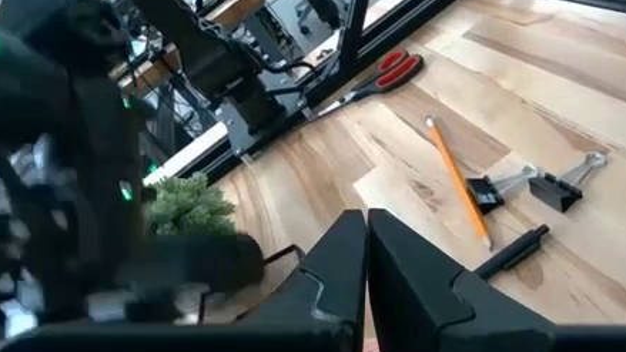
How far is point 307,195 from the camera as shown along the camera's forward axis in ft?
1.738

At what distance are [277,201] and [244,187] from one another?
8.7cm

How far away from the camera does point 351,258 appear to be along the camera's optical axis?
78mm

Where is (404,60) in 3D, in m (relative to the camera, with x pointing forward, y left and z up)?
(0.600, -0.121, 0.153)

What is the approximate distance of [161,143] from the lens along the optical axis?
180.7 centimetres

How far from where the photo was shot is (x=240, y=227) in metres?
0.565

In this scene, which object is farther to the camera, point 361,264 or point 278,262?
point 278,262

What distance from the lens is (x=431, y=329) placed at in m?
0.061

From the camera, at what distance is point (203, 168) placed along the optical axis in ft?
2.284

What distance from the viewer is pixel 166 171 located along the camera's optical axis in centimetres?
78.3

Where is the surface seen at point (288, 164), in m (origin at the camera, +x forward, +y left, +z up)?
(0.600, 0.031, 0.015)

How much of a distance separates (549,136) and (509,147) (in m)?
0.034

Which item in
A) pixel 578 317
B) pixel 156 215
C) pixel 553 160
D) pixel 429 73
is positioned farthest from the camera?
pixel 429 73

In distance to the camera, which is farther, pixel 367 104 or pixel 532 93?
pixel 367 104

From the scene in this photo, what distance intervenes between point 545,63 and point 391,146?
177 millimetres

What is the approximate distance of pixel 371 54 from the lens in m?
0.651

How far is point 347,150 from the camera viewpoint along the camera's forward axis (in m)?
0.545

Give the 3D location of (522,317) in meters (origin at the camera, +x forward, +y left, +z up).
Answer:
(0.060, -0.028, -0.019)

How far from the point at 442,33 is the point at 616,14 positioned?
21.3 cm

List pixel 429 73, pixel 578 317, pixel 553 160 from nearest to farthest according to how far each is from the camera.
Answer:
pixel 578 317 < pixel 553 160 < pixel 429 73

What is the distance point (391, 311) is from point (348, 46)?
59.4 cm

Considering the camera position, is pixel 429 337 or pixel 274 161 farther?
pixel 274 161

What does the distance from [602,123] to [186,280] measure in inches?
13.26
